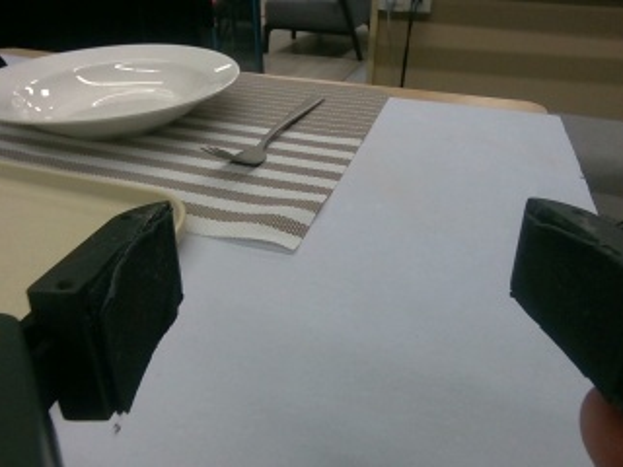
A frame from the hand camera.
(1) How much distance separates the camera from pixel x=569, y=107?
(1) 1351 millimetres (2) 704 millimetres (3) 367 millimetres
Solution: 1
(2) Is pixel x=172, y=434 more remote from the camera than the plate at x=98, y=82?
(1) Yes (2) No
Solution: 2
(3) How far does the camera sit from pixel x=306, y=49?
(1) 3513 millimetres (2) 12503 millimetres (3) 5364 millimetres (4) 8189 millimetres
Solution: 1
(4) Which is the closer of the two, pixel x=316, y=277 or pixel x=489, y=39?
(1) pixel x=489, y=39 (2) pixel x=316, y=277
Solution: 2
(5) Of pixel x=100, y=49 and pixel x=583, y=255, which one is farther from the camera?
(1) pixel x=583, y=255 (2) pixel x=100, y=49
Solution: 2
